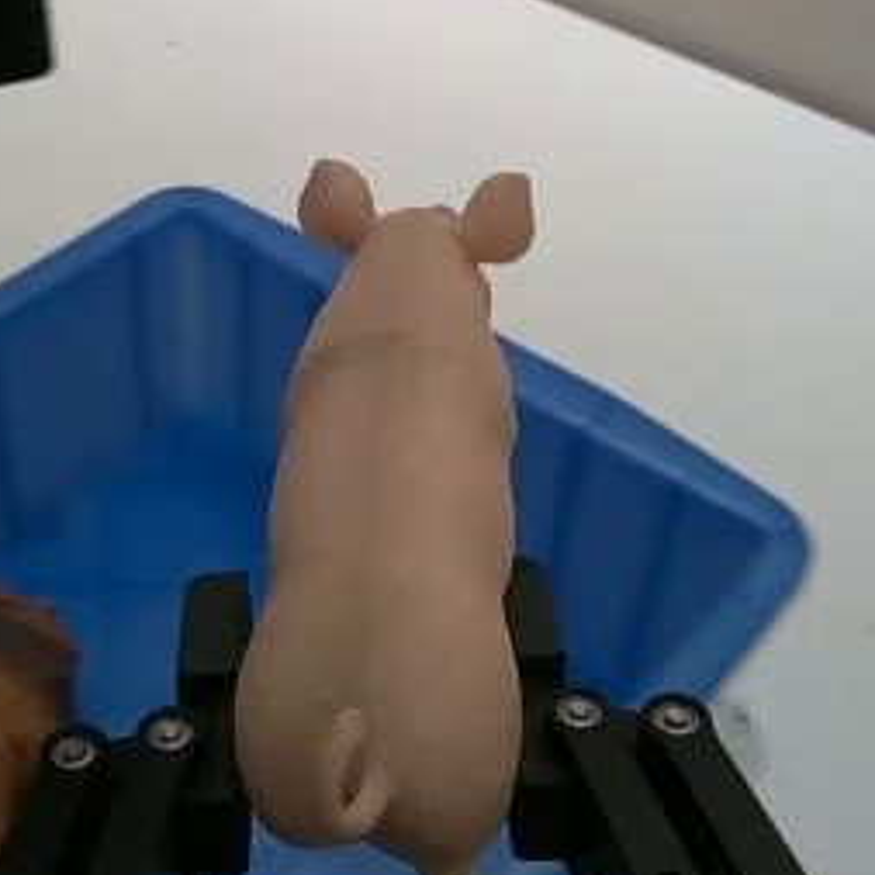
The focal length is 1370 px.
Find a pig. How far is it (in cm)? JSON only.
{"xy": [382, 714], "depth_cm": 13.8}
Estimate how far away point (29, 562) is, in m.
0.336
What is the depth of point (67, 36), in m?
0.546
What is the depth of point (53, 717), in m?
0.275
